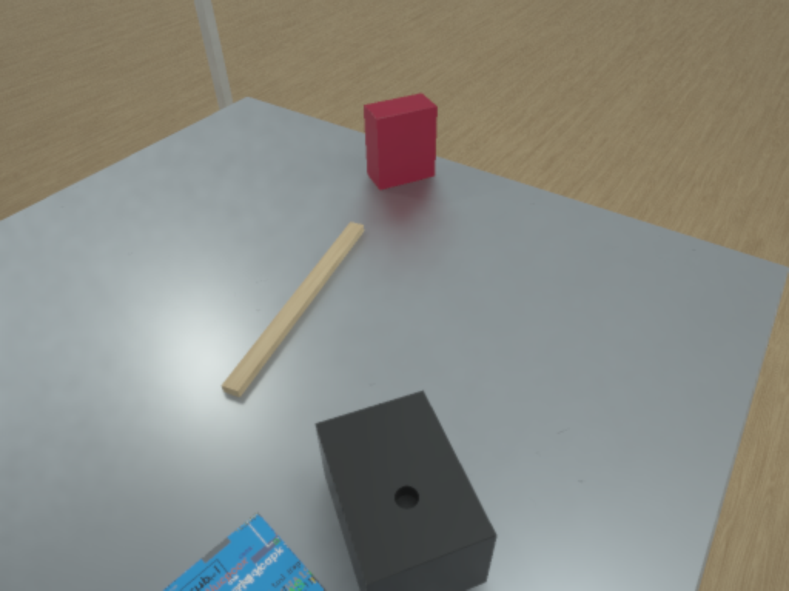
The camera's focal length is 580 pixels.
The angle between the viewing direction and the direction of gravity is 47°.
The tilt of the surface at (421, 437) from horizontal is 0°.
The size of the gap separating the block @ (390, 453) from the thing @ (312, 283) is 94 mm.
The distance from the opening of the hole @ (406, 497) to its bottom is 10 mm.
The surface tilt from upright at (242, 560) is 90°.
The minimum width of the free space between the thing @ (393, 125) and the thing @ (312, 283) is 73 mm.
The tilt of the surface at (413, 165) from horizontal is 90°.
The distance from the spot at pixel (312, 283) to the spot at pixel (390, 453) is 221 mm.
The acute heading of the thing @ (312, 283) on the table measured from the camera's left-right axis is 68°.
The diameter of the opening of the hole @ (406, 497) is 13 mm.
